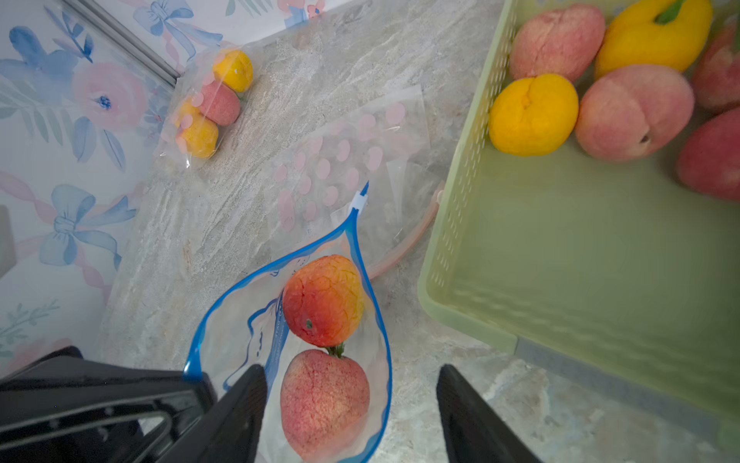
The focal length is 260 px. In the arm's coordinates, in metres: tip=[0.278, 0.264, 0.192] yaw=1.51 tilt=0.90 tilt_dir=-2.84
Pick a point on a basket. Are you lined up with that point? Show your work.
Basket: at (582, 262)
Going straight down, the gripper lands at: (432, 352)
Error right in the picture ≈ 0.132 m
Error up in the picture ≈ 0.069 m
Picture right, in the arm's axes = (cos(yaw), sin(yaw)) = (cos(1.51), sin(1.51)) = (0.061, 0.998)
Picture up, in the arm's axes = (-sin(yaw), cos(yaw)) = (-0.998, 0.061)
Move = error right * picture right + error up * picture up = 0.132 * (0.061, 0.998) + 0.069 * (-0.998, 0.061) = (-0.061, 0.136) m
New position = tip + move = (0.278, 0.264) + (-0.061, 0.136) = (0.217, 0.400) m
Distance to move = sqrt((-0.061)^2 + 0.136^2) = 0.149 m
Lined up (within 0.02 m)? 0.149 >= 0.02, so no
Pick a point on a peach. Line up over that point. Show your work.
Peach: at (638, 103)
Going straight down, the gripper lands at: (432, 352)
Error right in the picture ≈ 0.174 m
Error up in the picture ≈ 0.166 m
Picture right, in the arm's axes = (cos(yaw), sin(yaw)) = (cos(1.51), sin(1.51)) = (0.061, 0.998)
Picture up, in the arm's axes = (-sin(yaw), cos(yaw)) = (-0.998, 0.061)
Move = error right * picture right + error up * picture up = 0.174 * (0.061, 0.998) + 0.166 * (-0.998, 0.061) = (-0.155, 0.184) m
New position = tip + move = (0.278, 0.264) + (-0.155, 0.184) = (0.123, 0.448) m
Distance to move = sqrt((-0.155)^2 + 0.184^2) = 0.241 m
Lined up already (within 0.02 m)? 0.241 >= 0.02, so no
